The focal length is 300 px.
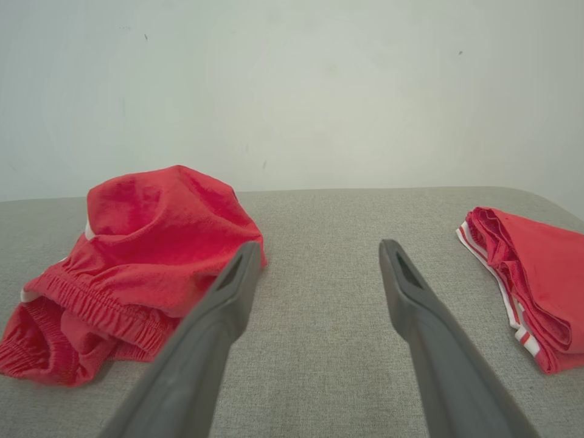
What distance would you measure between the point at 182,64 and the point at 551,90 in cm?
70.1

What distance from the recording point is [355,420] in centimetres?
16.7

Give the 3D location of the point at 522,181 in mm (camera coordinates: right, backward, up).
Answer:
(499, -592, 84)

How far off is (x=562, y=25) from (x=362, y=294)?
24.66 inches

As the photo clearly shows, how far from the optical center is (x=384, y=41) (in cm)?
53.6

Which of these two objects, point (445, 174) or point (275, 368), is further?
point (445, 174)

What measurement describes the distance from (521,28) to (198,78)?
59.3 cm

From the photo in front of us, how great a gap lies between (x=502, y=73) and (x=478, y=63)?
0.171 ft

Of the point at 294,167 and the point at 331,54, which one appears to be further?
the point at 294,167

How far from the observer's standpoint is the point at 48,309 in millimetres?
226

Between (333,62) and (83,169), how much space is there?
584 millimetres

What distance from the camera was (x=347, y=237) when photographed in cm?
33.1

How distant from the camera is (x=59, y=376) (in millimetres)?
194

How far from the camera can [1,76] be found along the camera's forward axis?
654 mm

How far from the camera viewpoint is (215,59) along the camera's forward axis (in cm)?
58.9

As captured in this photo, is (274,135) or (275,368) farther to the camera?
(274,135)

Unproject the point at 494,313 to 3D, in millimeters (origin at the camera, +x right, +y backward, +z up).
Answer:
(163, -216, -76)

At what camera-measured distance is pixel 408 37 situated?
1.728 ft

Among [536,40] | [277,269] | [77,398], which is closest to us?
[77,398]

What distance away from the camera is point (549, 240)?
23.6 centimetres

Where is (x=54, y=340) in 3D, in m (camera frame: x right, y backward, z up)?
(-0.161, -0.212, -0.083)

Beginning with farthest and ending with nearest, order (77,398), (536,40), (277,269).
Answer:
(536,40)
(277,269)
(77,398)

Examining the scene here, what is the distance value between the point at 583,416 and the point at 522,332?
5.8 cm
